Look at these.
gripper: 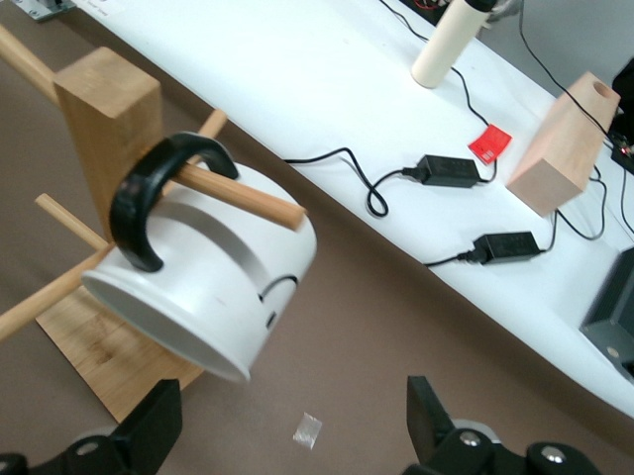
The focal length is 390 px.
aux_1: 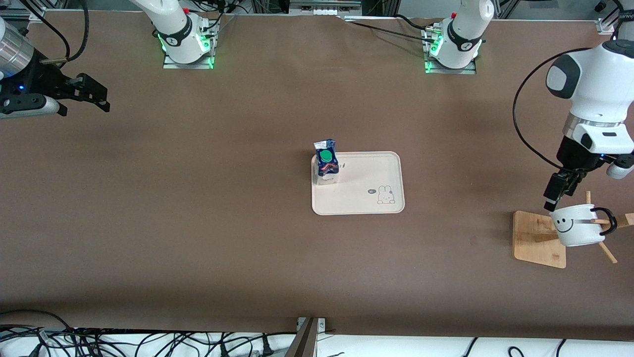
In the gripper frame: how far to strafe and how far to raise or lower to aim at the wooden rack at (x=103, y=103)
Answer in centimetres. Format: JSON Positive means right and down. {"right_cm": -6.8, "down_cm": -11.4}
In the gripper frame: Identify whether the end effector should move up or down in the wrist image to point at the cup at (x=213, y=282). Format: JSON {"result": "up"}
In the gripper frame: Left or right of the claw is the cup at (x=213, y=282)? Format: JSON {"result": "left"}
